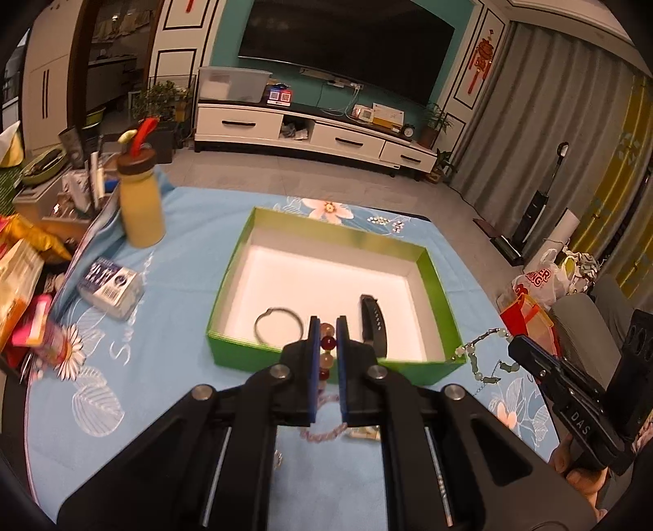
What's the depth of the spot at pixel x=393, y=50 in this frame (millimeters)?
1460 mm
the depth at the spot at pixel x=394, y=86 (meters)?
1.707 m
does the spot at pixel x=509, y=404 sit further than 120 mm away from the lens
yep
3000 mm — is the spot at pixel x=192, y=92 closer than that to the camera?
yep
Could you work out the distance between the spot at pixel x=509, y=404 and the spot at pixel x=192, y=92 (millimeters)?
2127 mm
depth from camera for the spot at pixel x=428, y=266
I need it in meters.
0.363 m
